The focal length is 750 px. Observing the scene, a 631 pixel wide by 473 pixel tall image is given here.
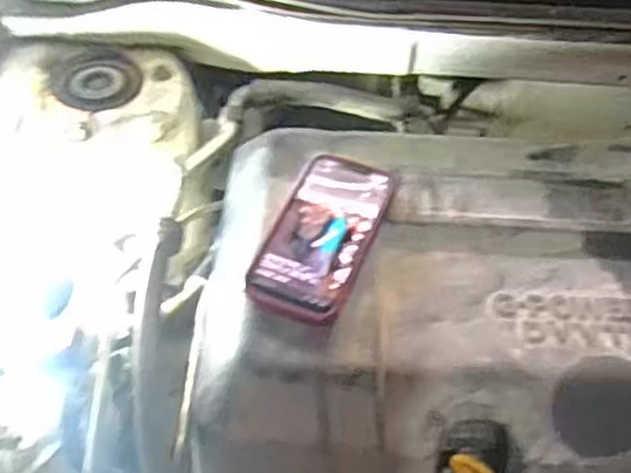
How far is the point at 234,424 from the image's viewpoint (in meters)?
0.534

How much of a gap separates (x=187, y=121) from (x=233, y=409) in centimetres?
35.3

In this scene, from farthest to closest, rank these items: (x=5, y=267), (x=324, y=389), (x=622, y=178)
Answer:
(x=5, y=267) → (x=622, y=178) → (x=324, y=389)

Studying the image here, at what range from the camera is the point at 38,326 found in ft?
2.454

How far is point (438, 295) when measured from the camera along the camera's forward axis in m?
0.576

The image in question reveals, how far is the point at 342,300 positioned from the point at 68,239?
32.4cm

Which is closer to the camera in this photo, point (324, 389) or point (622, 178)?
point (324, 389)

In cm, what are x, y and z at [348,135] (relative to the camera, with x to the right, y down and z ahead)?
(3.0, -9.3, 68.8)

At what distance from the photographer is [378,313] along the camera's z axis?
21.99 inches

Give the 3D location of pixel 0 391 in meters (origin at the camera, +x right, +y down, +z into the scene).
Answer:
(-0.307, 0.151, 0.734)

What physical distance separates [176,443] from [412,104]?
507mm

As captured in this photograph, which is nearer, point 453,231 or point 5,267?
point 453,231

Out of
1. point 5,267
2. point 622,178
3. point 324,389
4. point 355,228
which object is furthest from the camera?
point 5,267

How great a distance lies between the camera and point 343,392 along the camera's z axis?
0.533 meters

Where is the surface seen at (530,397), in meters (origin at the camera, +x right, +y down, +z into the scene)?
(0.152, 0.114, 0.533)

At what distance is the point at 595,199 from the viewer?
636 mm

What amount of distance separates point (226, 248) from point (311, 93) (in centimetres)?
28.4

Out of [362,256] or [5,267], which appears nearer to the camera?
[362,256]

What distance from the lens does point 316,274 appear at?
0.566m

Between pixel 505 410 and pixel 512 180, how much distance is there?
0.206 metres

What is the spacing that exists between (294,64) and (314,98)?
0.143ft

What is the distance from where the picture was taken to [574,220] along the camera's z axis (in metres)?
0.618

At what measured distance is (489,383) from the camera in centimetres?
53.7
